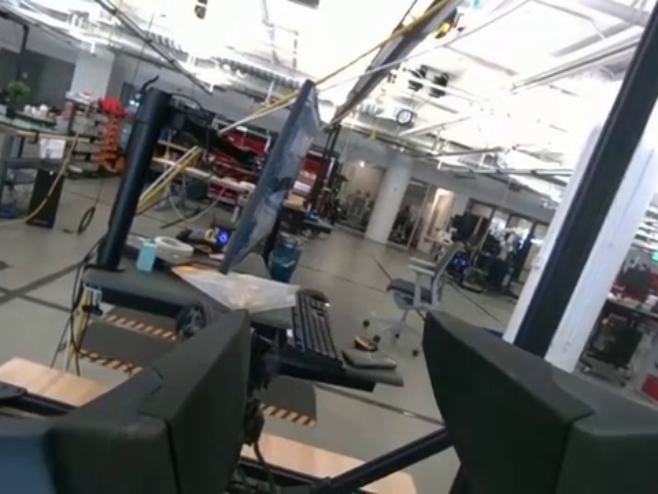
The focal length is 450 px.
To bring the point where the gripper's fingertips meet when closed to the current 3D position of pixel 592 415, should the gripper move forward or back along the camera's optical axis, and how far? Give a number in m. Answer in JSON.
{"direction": "back", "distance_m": 0.048}

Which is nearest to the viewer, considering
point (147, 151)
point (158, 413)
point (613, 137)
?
point (158, 413)

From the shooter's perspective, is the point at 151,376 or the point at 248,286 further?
the point at 248,286

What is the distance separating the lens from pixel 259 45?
4851 millimetres

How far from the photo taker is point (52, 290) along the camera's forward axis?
2.832 m

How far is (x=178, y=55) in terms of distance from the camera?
4.874 m

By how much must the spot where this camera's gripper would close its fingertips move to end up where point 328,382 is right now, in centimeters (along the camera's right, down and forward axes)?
(-0.6, 29.3, 92.0)

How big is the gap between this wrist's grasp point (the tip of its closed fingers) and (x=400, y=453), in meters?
0.603

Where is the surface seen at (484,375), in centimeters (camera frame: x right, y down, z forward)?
(2.7, 2.3, 8.0)

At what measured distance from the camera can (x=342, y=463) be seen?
78.8 centimetres

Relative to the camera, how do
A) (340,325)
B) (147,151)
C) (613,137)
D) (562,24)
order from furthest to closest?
(562,24)
(340,325)
(147,151)
(613,137)

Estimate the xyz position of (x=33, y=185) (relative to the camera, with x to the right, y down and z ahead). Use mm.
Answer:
(-2713, -561, 3869)

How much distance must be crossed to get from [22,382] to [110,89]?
5.023 m

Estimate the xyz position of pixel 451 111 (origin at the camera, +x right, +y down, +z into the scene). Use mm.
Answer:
(1352, -1503, 5047)

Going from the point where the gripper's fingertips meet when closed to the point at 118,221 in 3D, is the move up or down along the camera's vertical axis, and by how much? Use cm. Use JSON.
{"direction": "up", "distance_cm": 7.4}

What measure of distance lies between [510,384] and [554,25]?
4.202 metres

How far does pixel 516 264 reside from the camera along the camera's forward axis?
17.598 feet

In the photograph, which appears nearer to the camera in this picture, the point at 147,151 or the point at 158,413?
the point at 158,413

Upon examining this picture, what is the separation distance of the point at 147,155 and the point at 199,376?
956 millimetres

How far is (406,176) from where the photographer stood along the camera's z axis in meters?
5.279

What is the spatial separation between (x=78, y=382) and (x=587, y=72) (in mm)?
4243

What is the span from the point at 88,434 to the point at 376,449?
8.591ft

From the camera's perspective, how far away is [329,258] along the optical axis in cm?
528.3

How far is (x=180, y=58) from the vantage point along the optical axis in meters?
4.885

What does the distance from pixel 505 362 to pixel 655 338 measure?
18.498ft

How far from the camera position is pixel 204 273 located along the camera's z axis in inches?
41.05

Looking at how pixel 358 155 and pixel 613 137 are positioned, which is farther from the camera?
pixel 358 155
